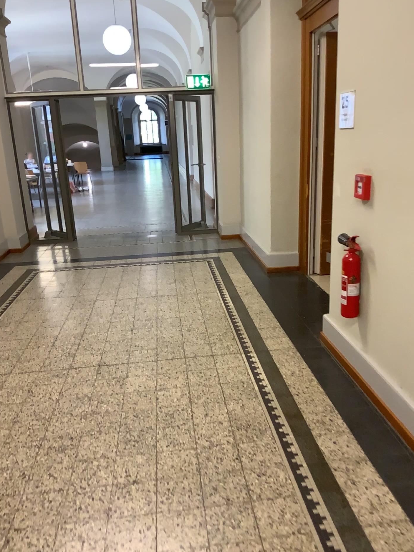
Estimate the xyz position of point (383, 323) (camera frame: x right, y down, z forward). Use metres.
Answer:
(0.97, 0.26, 2.59)

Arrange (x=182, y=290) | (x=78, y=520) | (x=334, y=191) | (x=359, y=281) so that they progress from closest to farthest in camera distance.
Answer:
(x=78, y=520) < (x=359, y=281) < (x=334, y=191) < (x=182, y=290)

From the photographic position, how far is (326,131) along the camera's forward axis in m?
4.53

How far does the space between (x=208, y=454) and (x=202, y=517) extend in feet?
1.37

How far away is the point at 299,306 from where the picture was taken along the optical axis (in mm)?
4198

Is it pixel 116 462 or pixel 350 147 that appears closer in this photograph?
pixel 116 462

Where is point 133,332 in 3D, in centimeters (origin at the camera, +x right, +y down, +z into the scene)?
(-60, 46, 383)

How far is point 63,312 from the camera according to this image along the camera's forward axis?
4.31 metres

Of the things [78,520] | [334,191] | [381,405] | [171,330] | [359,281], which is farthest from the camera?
[171,330]

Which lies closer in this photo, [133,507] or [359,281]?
[133,507]

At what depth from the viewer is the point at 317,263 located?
474cm

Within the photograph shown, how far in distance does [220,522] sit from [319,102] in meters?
3.96

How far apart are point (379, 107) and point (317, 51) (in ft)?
8.20

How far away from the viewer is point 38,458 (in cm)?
237

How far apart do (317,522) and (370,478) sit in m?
0.37

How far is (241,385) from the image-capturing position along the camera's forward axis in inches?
117

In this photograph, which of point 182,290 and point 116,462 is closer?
point 116,462

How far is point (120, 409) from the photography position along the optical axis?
9.03ft

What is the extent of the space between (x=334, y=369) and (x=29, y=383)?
2.00 m

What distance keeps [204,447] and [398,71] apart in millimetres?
2064

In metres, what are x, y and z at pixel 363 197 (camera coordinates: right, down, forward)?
(0.90, -0.45, 2.68)

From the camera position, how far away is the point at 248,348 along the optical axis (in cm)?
348

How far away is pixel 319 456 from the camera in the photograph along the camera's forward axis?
2.27 meters
